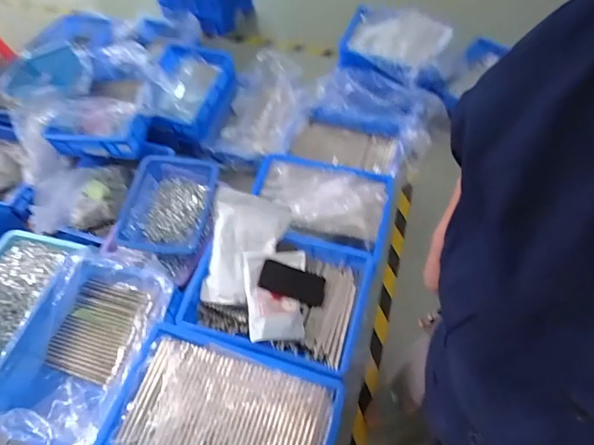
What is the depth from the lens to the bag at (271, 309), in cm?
98.8
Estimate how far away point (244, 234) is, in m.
0.99
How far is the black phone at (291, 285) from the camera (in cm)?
100.9
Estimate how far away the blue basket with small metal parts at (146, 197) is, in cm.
123.5
